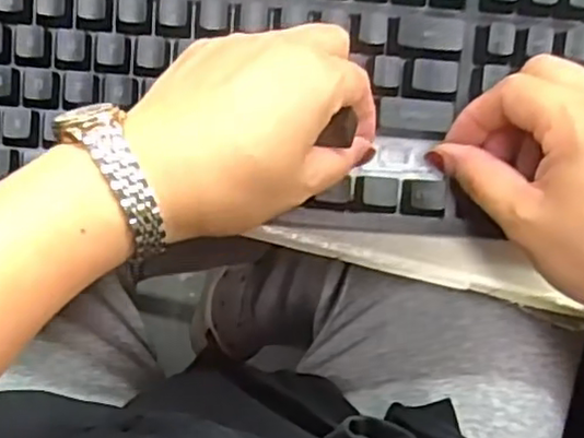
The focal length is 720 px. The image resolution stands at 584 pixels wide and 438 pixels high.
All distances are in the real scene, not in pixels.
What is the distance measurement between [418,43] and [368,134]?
5.3cm

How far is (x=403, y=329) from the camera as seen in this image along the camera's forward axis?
1.534ft

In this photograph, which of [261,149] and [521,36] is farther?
[521,36]

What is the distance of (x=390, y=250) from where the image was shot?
40.6cm

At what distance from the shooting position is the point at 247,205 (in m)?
0.292

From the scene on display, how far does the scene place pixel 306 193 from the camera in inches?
12.42

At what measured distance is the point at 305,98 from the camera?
29.0 centimetres

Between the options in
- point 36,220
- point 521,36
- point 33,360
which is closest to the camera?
point 36,220

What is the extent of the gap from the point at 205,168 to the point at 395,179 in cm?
12.8

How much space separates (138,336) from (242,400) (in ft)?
0.499

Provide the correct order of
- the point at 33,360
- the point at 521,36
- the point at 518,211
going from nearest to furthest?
the point at 518,211
the point at 521,36
the point at 33,360

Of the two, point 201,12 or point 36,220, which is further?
point 201,12

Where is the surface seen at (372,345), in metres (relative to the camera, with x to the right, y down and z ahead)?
(0.053, 0.085, 0.478)

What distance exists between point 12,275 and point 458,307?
0.976 ft

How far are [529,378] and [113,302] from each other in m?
0.285

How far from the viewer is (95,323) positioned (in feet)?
1.601

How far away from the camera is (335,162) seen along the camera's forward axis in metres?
0.330

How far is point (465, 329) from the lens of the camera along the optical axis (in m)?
0.455

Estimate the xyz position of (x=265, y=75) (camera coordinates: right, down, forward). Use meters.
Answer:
(-0.011, -0.053, 0.288)

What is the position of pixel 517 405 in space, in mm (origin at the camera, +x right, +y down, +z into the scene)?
(139, 116, 447)

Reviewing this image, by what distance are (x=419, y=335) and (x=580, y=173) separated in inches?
7.19

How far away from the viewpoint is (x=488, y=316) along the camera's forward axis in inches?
17.88

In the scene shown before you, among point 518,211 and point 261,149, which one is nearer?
point 261,149
